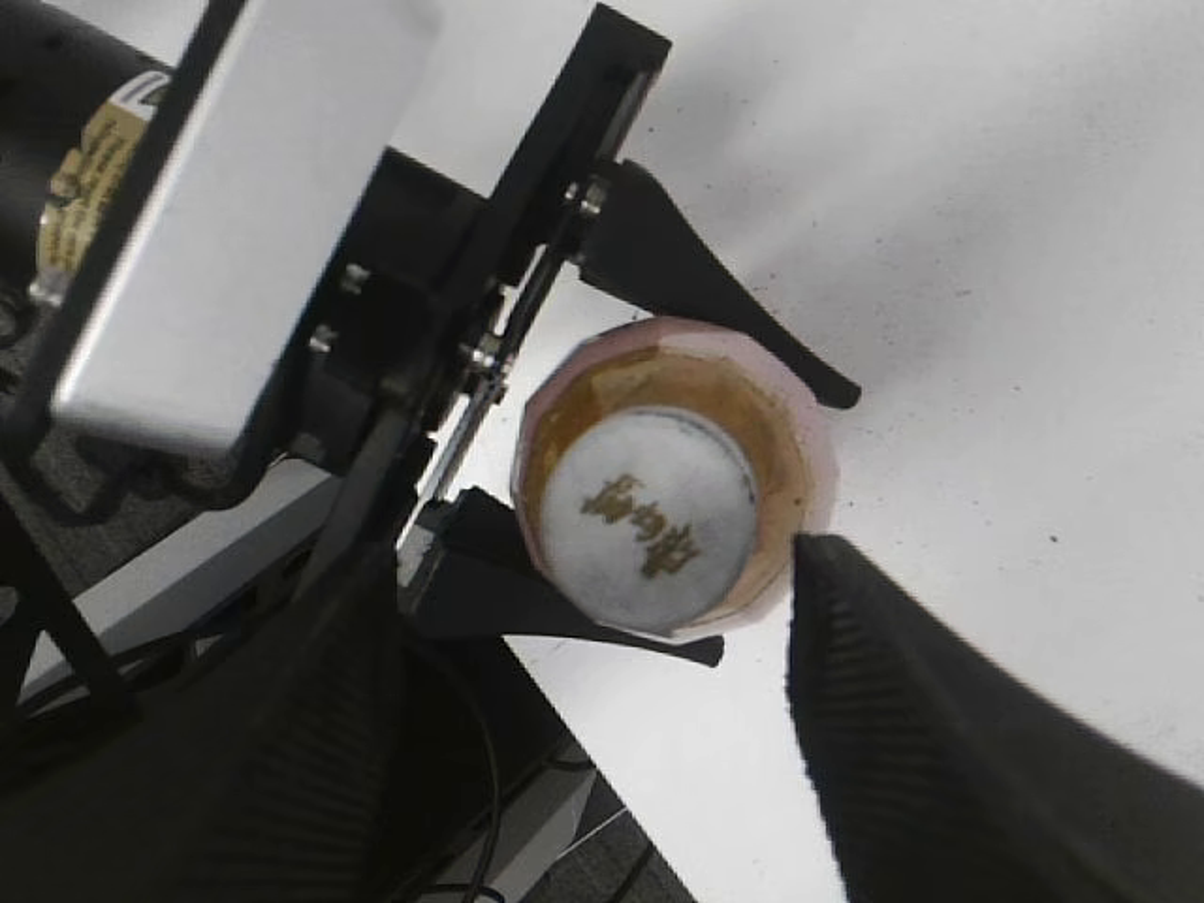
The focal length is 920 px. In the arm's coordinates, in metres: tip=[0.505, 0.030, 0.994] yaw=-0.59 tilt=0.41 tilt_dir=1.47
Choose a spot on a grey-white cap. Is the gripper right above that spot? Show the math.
Grey-white cap: pixel (649, 518)
Where the gripper would land: (602, 602)
Error right in the image ≈ 0.006 m
Error up in the image ≈ 0.011 m
Image right, in the arm's axes = (cos(yaw), sin(yaw)) = (cos(-0.59), sin(-0.59)) = (0.831, -0.556)
Image up, in the arm's axes = (-sin(yaw), cos(yaw)) = (0.556, 0.831)
Move = error right · image right + error up · image up = 0.006 · (0.831, -0.556) + 0.011 · (0.556, 0.831) = (0.011, 0.006) m
Goal = tip + move = (0.505, 0.030) + (0.011, 0.006) = (0.516, 0.036) m
Length of the move = √(0.011² + 0.006²) = 0.013 m
Lined up (within 0.02 m)? 0.013 < 0.02, so yes
